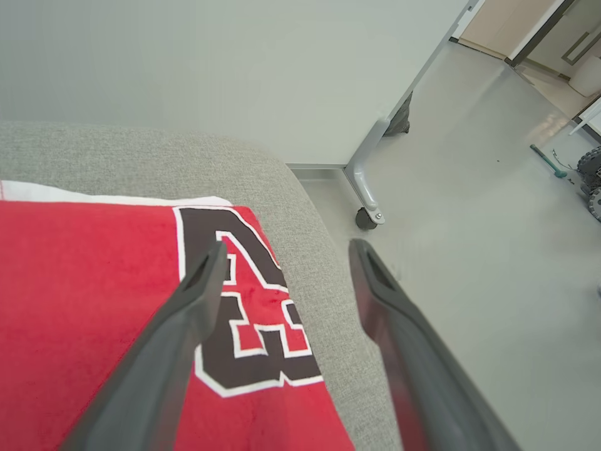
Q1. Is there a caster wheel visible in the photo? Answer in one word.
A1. Yes

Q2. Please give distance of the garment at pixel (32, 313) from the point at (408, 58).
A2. 76.9 cm

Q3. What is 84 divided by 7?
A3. 84 divided by 7 is 12.

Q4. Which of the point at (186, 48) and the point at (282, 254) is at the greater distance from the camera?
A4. the point at (186, 48)

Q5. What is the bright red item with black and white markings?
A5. It is a piece of red fabric that looks like a sports jersey.

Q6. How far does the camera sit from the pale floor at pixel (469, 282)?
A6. 97.0 cm

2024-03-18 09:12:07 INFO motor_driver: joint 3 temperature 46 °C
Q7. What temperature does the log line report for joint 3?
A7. 46 °C

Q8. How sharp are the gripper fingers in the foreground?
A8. The gripper fingers are blurry and out of focus.

